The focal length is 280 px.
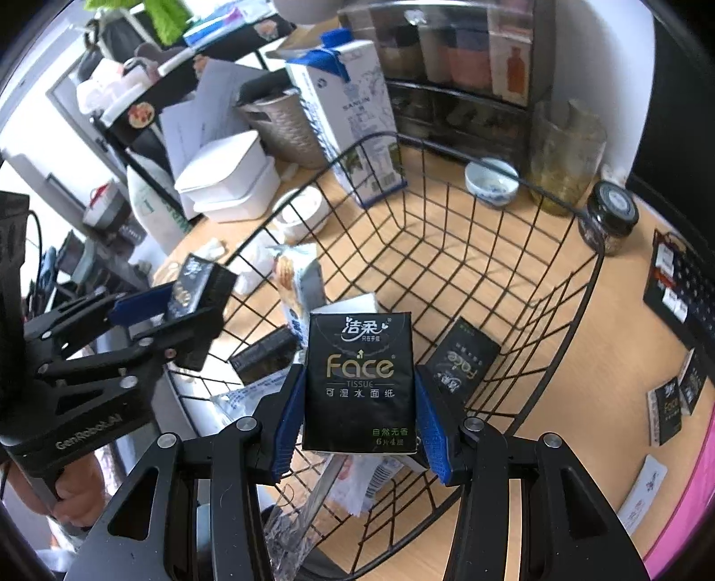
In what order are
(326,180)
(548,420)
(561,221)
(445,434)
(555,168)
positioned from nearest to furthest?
(445,434), (548,420), (555,168), (561,221), (326,180)

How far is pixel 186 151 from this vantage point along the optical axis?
34.8 centimetres

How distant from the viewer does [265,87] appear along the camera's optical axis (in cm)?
28.0

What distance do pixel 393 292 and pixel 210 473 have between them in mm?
246

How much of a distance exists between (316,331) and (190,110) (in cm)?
45.2

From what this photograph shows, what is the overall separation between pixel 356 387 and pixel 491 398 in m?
0.166

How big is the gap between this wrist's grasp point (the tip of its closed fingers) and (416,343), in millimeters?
137

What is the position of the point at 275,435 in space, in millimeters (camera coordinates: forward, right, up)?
(73, -24, -40)

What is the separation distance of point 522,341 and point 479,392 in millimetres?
64

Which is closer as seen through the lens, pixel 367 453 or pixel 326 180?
pixel 367 453

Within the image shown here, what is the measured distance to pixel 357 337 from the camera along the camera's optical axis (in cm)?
11.7

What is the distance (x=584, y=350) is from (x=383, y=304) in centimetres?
21.8

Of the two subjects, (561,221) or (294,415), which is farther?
(561,221)

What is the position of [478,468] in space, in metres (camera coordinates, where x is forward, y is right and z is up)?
(0.057, 0.031, -0.043)

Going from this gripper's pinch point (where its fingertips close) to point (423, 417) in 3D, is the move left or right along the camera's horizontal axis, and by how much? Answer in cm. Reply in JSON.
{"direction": "right", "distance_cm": 2.3}

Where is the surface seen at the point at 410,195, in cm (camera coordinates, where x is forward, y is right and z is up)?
(33.5, 6.9, 13.8)

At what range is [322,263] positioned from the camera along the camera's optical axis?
325 millimetres

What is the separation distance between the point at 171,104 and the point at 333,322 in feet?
1.488

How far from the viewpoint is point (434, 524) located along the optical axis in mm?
178

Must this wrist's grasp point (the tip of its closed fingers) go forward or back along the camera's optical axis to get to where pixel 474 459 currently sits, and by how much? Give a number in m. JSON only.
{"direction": "back", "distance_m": 0.067}

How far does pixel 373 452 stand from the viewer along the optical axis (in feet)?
0.324

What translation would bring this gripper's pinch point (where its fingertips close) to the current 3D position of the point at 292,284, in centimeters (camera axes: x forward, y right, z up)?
(7.2, -5.0, 4.9)

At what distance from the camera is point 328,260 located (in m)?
0.324

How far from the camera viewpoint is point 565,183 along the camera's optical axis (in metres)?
0.224

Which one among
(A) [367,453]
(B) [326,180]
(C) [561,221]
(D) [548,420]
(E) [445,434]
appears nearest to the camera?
(E) [445,434]

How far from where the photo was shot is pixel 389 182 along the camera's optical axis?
0.320 metres

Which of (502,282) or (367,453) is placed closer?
(367,453)
